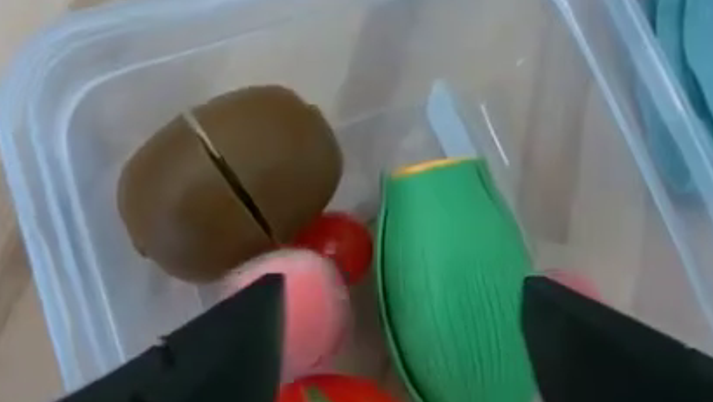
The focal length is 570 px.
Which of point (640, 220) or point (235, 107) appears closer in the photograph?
point (235, 107)

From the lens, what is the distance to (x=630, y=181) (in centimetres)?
22.0

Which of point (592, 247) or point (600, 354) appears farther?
point (592, 247)

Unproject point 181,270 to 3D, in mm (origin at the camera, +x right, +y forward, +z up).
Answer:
(-48, 155, -19)

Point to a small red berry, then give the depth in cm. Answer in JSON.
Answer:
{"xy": [341, 244], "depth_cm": 16.8}

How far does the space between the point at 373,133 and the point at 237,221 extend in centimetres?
7.4

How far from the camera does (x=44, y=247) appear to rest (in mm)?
171

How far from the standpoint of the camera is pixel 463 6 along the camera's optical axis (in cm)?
22.5

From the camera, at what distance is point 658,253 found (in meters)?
0.21

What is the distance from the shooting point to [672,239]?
217 millimetres

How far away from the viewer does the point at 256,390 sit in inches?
3.34

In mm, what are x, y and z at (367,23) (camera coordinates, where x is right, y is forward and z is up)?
(4, 215, 67)

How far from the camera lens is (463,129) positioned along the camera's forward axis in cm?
21.1

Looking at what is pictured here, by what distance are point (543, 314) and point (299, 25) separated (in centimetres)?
15.1

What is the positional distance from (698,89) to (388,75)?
12.6cm

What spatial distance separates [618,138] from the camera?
8.80 inches

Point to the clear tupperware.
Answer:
[54,108]

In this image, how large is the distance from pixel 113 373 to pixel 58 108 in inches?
5.62

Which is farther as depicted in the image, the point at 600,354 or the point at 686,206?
the point at 686,206
